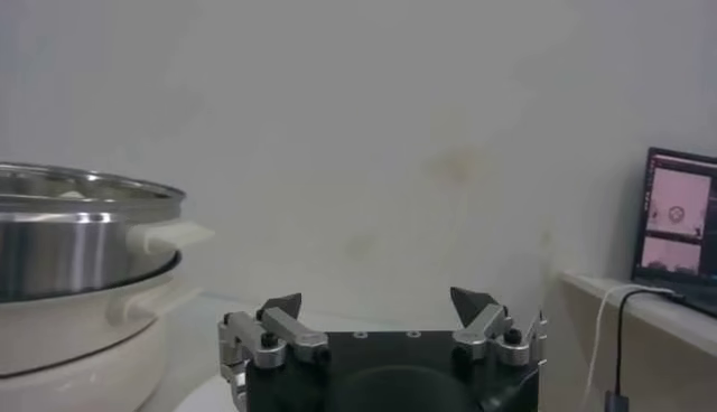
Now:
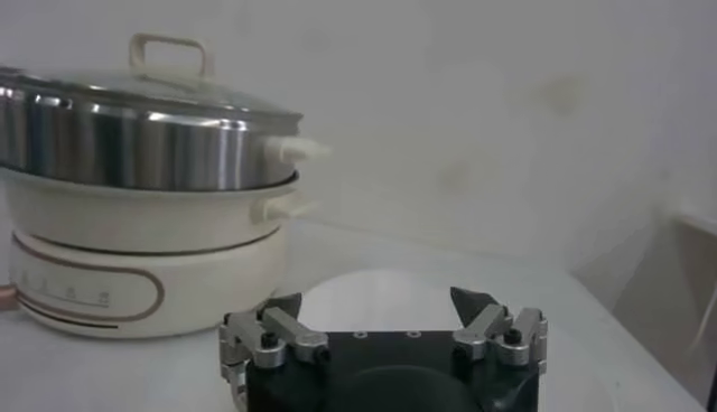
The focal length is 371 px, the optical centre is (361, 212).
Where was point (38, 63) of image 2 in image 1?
out of view
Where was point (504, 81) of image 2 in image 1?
[404, 155]
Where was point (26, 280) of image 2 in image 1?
out of view
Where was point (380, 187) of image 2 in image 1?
[288, 258]
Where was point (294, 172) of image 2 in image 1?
[174, 257]
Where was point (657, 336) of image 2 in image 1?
[557, 390]
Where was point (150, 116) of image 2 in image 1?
out of view
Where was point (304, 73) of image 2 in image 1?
[208, 143]
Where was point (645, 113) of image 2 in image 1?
[526, 185]
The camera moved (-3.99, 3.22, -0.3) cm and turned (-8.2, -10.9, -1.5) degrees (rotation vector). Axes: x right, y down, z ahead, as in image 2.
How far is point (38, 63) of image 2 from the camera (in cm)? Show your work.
Same point in image 1: out of view, so can't triangulate
Estimated depth ≈ 79.9 cm
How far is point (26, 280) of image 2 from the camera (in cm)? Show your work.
Same point in image 1: out of view, so can't triangulate
Estimated depth ≈ 32.0 cm
